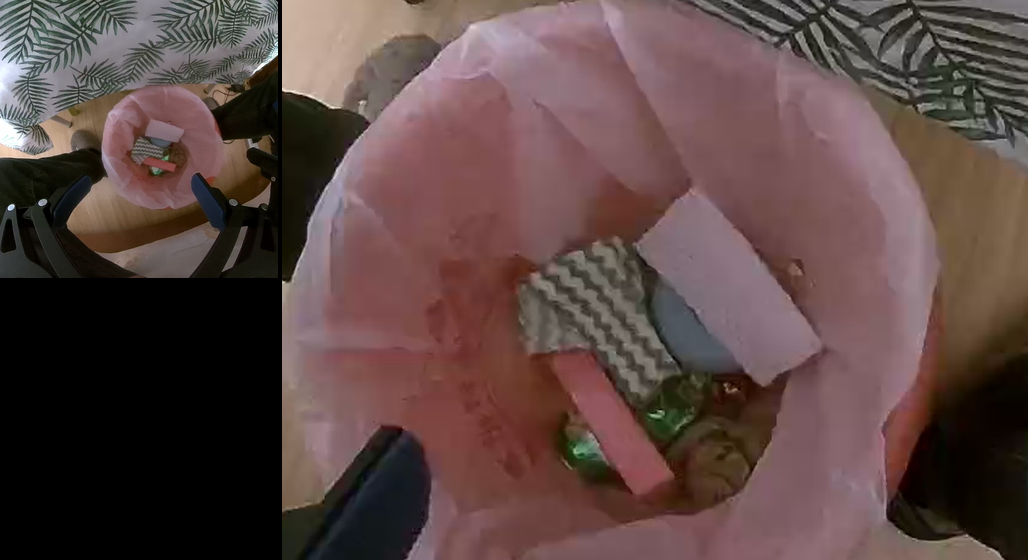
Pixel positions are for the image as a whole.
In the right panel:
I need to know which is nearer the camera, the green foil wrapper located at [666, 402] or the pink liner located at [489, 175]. pink liner
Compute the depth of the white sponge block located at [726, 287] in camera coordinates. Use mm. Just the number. 480
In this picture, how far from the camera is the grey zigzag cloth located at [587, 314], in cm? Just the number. 50.8
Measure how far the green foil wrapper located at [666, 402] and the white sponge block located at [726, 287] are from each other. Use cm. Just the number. 9.7
